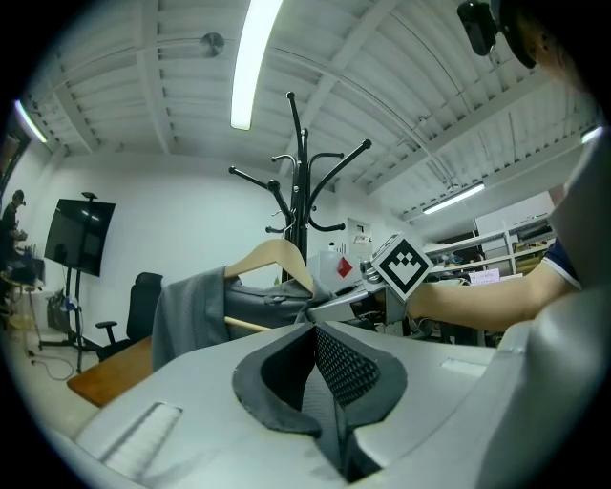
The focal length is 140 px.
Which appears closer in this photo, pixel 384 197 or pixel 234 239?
pixel 234 239

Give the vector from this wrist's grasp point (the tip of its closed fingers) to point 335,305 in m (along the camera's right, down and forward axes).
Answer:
(0.033, 0.033, 0.091)

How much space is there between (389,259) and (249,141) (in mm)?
2046

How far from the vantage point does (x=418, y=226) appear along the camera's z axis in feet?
10.01

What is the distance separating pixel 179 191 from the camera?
4.209 feet

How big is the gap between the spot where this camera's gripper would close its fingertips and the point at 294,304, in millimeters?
131

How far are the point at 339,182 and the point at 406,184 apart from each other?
1.19 m

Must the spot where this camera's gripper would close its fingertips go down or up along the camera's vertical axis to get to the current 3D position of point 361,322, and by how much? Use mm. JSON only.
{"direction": "down", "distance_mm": 62}

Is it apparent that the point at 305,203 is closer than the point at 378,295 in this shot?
No

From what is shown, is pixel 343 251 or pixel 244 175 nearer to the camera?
pixel 244 175

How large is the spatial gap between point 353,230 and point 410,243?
6.040 ft

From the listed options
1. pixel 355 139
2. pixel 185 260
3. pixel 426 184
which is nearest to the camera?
pixel 185 260

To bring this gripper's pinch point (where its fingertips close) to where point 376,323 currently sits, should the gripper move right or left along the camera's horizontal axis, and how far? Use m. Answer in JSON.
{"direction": "right", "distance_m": 0.096}

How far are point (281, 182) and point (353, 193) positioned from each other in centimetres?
112.1

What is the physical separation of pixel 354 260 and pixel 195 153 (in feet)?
7.94

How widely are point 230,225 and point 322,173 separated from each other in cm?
151.0

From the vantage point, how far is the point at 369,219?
6.993 feet

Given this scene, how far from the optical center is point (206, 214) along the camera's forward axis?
1.38 meters

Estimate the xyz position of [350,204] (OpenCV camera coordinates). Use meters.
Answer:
(0.638, -0.614, 2.039)

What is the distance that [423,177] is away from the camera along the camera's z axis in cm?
182.3

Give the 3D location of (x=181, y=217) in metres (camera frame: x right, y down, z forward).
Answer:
(-1.369, -0.316, 1.257)

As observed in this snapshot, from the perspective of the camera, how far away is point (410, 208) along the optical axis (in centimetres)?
276.8

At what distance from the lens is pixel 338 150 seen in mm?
1626

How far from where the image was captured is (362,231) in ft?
6.54

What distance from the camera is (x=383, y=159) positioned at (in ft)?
5.44

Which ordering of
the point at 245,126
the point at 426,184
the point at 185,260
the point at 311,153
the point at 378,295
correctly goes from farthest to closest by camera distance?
1. the point at 426,184
2. the point at 311,153
3. the point at 185,260
4. the point at 245,126
5. the point at 378,295

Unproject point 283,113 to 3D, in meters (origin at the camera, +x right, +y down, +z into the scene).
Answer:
(-0.257, -1.389, 1.171)
